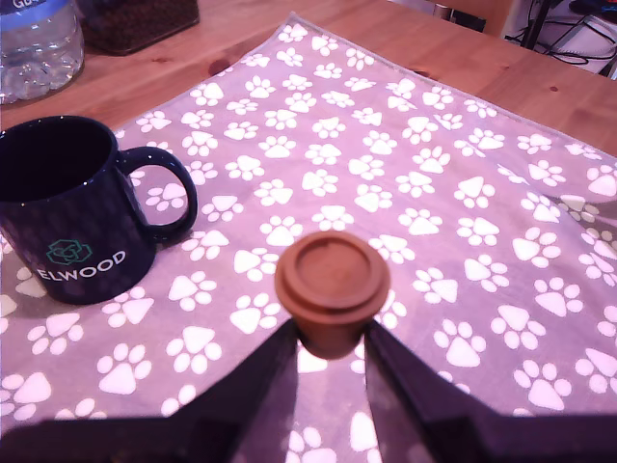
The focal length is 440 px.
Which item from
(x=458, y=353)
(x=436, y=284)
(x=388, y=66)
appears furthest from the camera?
(x=388, y=66)

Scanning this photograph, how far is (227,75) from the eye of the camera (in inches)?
19.09

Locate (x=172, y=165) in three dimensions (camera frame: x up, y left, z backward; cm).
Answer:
(4.4, 8.9, -28.9)

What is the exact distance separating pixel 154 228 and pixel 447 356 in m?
0.220

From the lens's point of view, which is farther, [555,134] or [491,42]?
[491,42]

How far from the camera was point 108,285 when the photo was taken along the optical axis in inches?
11.46

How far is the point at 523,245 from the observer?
1.104ft

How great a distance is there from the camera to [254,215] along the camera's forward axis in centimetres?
35.7

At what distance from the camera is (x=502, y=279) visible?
1.039 ft

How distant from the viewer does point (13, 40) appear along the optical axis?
421 mm

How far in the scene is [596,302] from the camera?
302 mm

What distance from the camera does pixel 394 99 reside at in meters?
0.467

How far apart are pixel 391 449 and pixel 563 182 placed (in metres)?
0.368

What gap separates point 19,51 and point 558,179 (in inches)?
20.57

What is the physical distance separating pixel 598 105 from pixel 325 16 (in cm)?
36.3

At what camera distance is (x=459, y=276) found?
319 mm

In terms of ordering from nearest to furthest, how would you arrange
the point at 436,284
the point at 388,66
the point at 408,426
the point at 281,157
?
the point at 408,426 < the point at 436,284 < the point at 281,157 < the point at 388,66

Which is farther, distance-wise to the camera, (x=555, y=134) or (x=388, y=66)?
(x=388, y=66)

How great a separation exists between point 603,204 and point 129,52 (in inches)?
21.01

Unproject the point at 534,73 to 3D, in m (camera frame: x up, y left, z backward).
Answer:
(0.187, -0.269, -0.521)

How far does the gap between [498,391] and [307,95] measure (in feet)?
1.129

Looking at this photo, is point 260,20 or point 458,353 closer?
point 458,353

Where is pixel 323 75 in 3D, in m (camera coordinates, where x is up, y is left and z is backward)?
(0.179, -0.019, -0.503)
